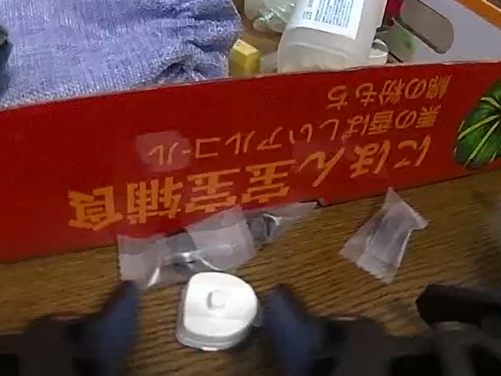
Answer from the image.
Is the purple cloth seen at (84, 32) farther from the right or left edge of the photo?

right

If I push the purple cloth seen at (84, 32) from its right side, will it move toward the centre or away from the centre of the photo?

away from the centre

